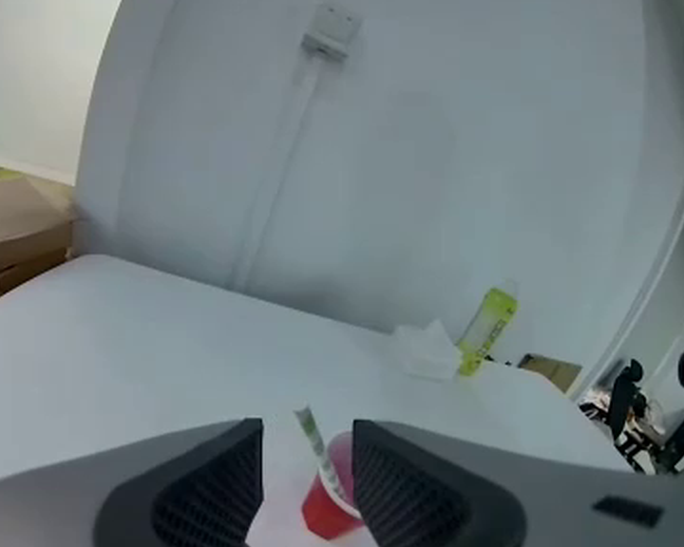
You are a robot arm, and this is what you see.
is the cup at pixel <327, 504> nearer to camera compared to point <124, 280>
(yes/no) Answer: yes
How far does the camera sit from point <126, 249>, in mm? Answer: 457 millimeters
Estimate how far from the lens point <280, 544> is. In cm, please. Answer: 16.0 centimeters
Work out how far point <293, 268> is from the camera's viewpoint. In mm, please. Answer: 586 millimeters
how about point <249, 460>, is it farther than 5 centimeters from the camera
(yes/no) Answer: yes
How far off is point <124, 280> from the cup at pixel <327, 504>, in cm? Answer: 41.3 centimeters
